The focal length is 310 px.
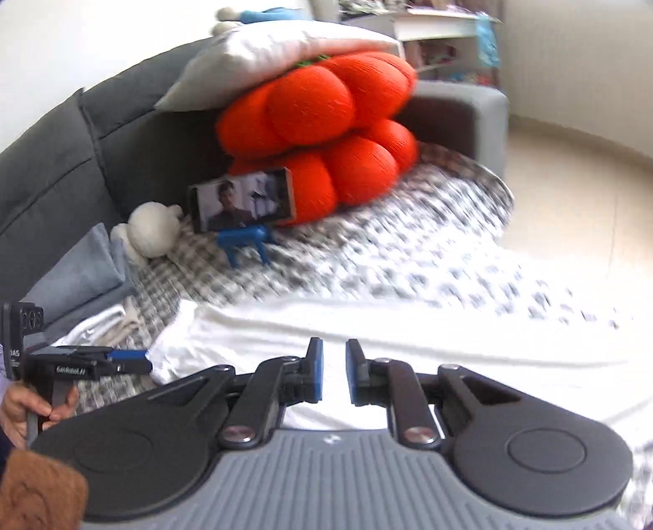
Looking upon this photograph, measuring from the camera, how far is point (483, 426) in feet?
0.174

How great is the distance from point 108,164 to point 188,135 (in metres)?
0.210

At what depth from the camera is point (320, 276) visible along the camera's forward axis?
1.227 feet

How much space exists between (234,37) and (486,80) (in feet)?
5.427

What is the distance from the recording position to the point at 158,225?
519mm

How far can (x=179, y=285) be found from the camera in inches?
18.83

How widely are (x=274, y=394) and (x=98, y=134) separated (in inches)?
31.14

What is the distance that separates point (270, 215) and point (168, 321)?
22.1cm

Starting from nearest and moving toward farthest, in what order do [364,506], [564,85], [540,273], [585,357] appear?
[364,506] → [585,357] → [540,273] → [564,85]

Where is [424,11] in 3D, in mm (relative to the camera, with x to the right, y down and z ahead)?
(361, -947, 820)

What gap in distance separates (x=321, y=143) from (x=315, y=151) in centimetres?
2.1

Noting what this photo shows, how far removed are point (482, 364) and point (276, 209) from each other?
0.323 m

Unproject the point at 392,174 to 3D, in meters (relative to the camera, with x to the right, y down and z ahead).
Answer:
(0.102, -0.141, 0.463)

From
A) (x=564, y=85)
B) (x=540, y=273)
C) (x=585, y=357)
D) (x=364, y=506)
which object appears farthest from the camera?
(x=564, y=85)

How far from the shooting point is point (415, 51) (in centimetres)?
126.2

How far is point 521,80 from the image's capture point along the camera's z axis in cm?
136.6

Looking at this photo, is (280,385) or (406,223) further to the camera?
(406,223)

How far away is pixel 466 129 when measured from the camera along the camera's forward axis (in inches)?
19.25

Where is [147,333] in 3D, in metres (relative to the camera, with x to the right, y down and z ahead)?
(-0.276, 0.105, 0.413)

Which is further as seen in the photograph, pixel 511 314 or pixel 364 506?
pixel 511 314

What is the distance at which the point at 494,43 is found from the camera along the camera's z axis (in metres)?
1.103

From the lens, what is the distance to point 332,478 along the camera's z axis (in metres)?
0.040

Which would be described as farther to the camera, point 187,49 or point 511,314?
point 187,49
